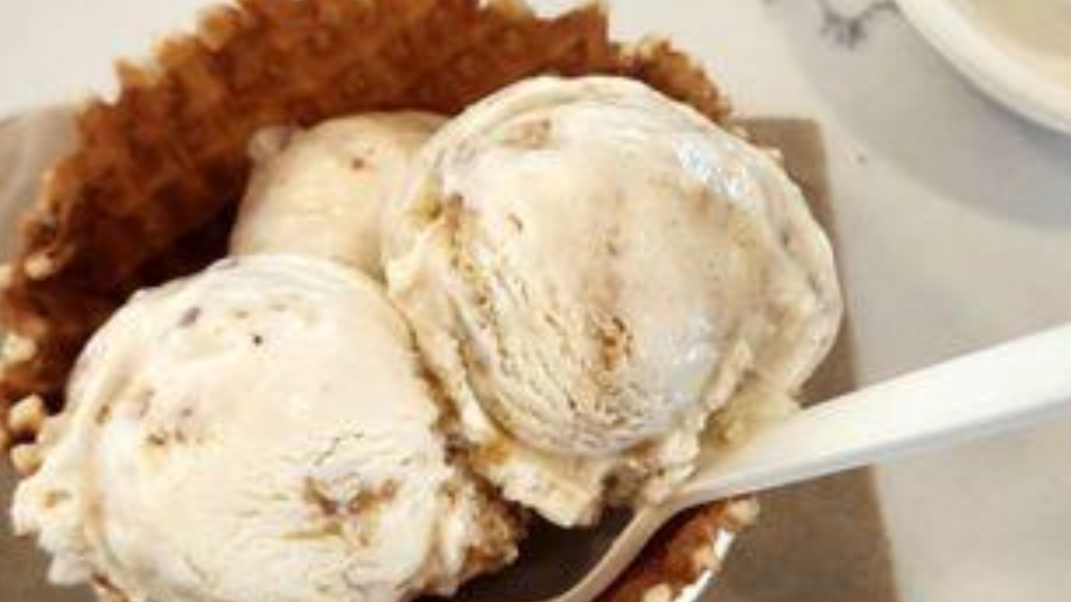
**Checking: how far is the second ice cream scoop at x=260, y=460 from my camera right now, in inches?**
about 8.8 in

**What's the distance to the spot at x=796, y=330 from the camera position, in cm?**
about 24.3 cm

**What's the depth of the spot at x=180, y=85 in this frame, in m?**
about 0.276 m

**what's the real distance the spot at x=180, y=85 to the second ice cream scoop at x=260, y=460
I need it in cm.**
about 7.5 cm

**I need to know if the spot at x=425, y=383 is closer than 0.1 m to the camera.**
nope

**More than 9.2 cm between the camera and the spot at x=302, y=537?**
yep

